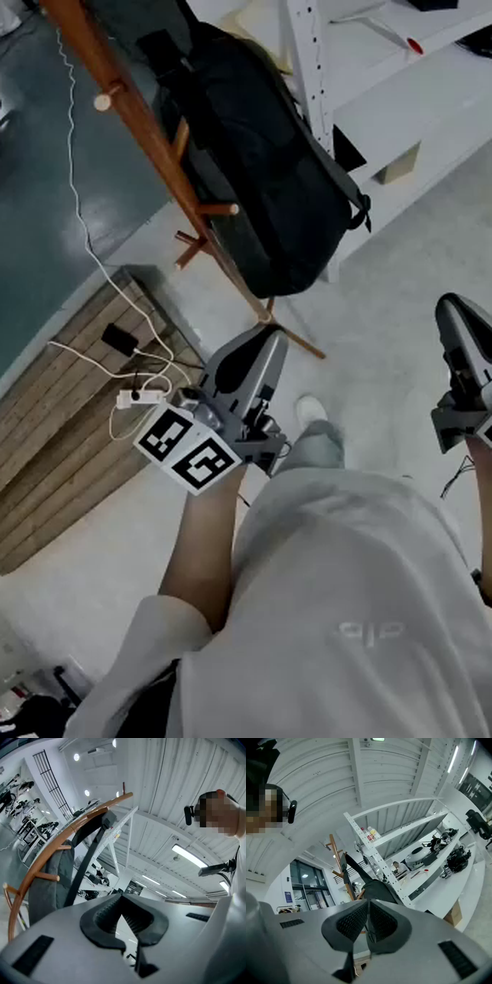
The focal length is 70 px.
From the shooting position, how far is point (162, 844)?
2.161 m

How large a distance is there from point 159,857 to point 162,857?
172 mm

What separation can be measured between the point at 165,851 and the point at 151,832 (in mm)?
891

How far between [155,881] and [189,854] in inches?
131.39

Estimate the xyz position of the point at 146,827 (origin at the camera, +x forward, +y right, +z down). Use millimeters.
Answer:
(1999, 696, -997)

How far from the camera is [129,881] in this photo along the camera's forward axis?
16.567 feet

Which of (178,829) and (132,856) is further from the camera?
(132,856)

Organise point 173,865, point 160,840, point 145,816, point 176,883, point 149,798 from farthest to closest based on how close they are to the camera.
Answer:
point 176,883 > point 173,865 > point 160,840 > point 145,816 > point 149,798

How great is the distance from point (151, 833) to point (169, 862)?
1469mm

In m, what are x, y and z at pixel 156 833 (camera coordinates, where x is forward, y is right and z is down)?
(1.980, 0.995, -0.809)

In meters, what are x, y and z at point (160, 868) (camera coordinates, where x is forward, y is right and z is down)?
(3.176, 1.767, 0.373)

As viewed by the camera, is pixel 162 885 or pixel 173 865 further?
pixel 162 885

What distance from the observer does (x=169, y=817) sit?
4.485 ft

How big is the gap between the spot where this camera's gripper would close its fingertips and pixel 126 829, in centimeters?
100.3

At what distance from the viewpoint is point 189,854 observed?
1.436 m

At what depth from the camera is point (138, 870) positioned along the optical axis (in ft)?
15.648

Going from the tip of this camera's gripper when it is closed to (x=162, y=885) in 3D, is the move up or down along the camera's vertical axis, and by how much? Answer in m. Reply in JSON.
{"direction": "down", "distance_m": 1.520}

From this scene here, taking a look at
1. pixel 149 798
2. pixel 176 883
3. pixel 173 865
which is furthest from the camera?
pixel 176 883

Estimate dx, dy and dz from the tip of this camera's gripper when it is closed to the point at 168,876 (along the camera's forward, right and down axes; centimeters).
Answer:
(319.1, 229.2, 71.6)

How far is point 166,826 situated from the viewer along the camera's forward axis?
1.446 meters

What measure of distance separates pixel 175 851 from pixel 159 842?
2.112ft

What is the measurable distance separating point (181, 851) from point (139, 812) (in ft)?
4.733

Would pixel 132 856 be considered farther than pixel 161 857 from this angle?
Yes

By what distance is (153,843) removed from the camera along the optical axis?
2.417 metres

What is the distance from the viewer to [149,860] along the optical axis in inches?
131.83

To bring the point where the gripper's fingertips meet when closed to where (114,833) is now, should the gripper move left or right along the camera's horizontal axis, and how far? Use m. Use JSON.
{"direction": "left", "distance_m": 0.081}

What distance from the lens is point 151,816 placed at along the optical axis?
5.045 feet
